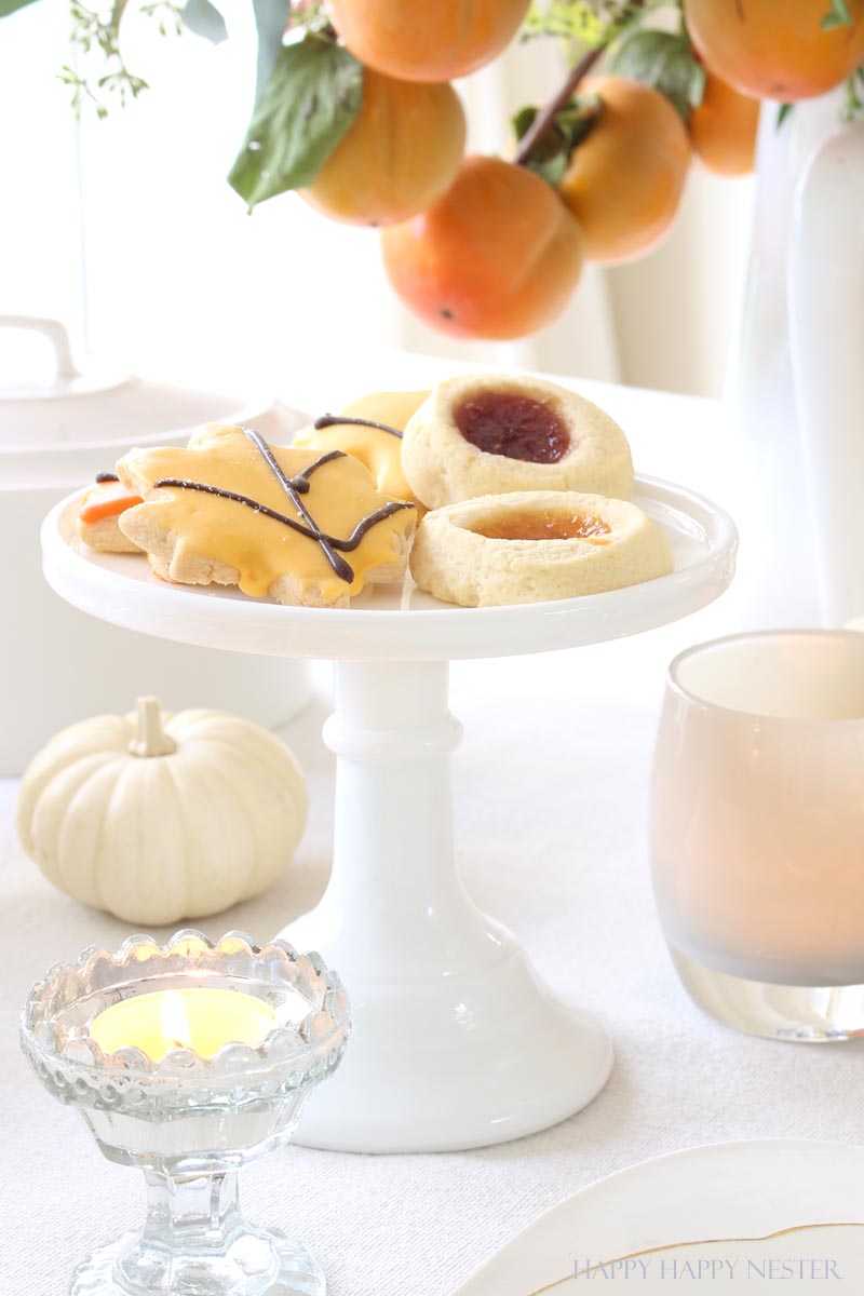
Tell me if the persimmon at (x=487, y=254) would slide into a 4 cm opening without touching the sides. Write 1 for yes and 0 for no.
0
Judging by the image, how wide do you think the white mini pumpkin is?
~8.8 cm
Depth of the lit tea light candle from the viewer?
~56.3 cm
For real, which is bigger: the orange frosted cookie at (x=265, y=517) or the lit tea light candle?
The orange frosted cookie
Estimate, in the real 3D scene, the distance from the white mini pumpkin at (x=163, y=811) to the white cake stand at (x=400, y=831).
~10.5 cm
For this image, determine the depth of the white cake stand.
~64.6 cm
